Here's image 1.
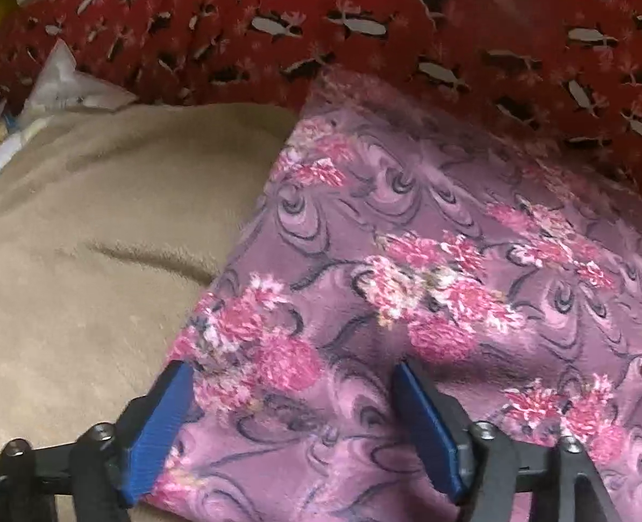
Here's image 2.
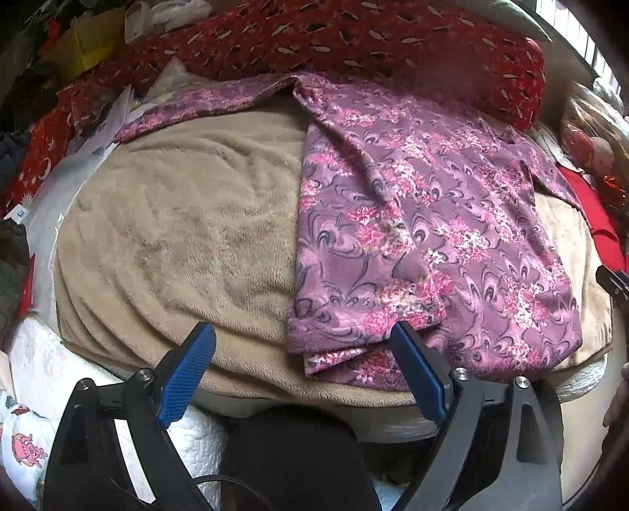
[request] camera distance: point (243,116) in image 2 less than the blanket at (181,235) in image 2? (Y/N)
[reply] N
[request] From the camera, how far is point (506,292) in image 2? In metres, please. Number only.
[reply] 0.177
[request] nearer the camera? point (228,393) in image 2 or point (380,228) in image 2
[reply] point (228,393) in image 2
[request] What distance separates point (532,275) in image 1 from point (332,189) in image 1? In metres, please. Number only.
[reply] 0.099
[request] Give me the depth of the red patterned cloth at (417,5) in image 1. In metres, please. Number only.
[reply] 0.195
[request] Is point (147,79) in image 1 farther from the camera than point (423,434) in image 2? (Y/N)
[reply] Y
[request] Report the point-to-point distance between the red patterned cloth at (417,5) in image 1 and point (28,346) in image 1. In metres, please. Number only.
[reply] 0.343
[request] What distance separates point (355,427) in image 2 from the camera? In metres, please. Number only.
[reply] 0.197
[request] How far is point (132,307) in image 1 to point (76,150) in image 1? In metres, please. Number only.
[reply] 0.188
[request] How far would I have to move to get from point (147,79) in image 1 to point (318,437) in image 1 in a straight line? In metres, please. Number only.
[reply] 0.362
